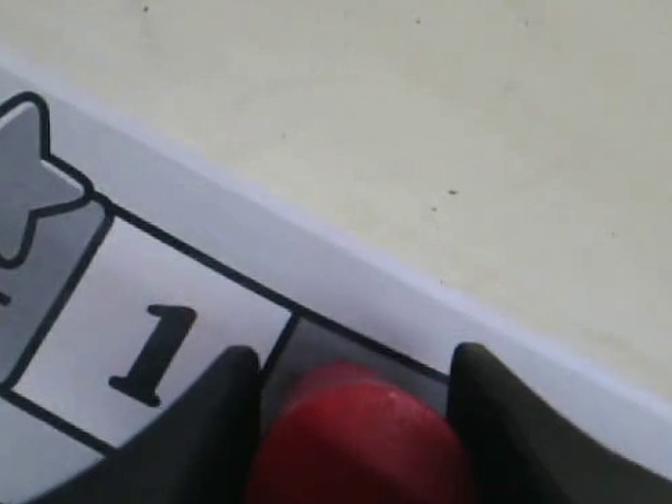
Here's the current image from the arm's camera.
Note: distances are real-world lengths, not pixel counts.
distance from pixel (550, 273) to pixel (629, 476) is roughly 8.9 cm
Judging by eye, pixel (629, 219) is 16.3 cm from the camera.
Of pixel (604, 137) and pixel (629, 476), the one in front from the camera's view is pixel (629, 476).
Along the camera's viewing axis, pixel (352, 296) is 15.5 cm out.
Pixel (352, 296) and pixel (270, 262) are 2.1 cm apart.
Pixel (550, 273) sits 16.0 cm from the camera.
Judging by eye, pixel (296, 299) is 15.3 cm from the camera.
